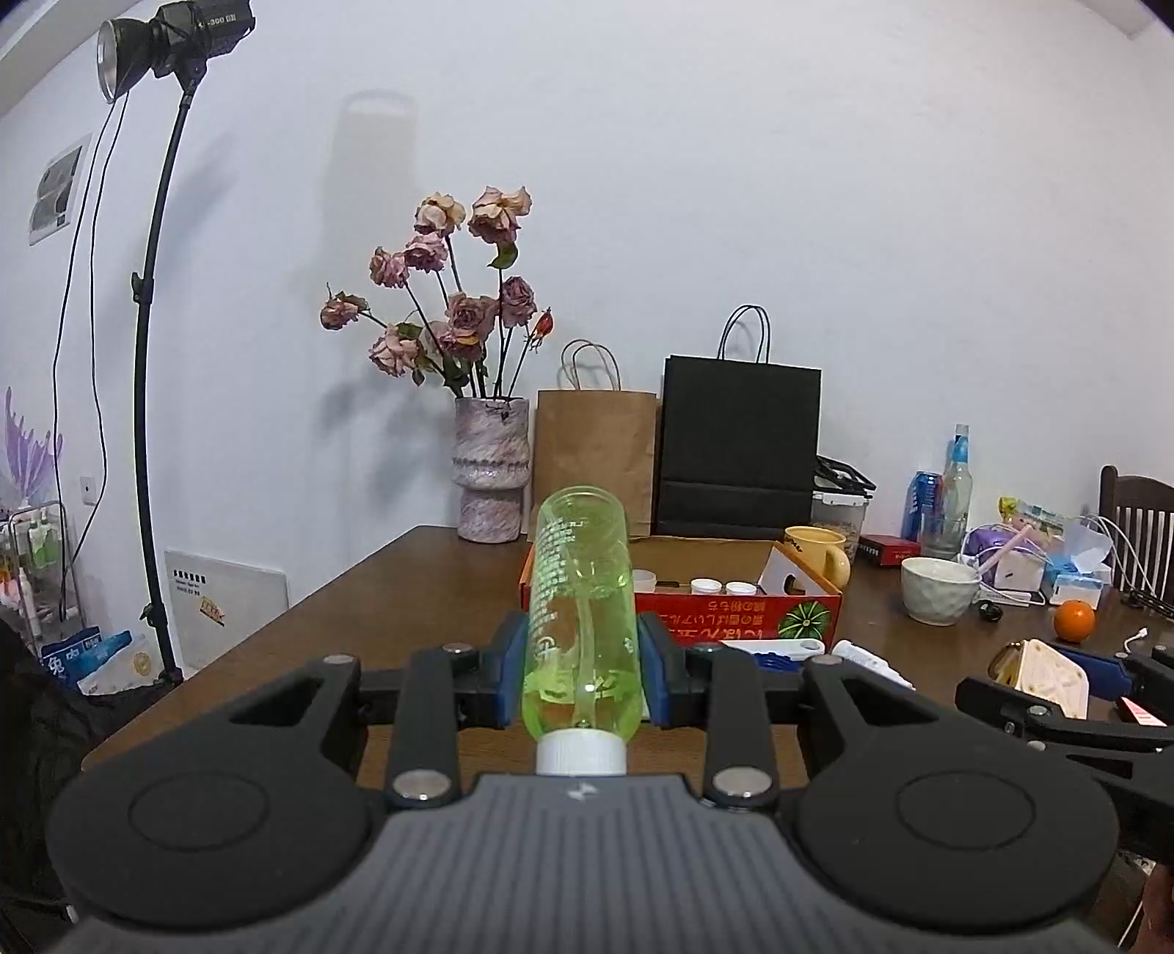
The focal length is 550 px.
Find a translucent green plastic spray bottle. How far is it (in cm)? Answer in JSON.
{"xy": [580, 687], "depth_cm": 11.7}
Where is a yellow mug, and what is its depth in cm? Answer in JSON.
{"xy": [821, 548], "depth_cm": 71.1}
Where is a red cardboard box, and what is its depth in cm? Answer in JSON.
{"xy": [800, 604], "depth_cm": 50.8}
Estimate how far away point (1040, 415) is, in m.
0.865
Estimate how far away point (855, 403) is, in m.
0.909
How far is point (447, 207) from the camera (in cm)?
70.8
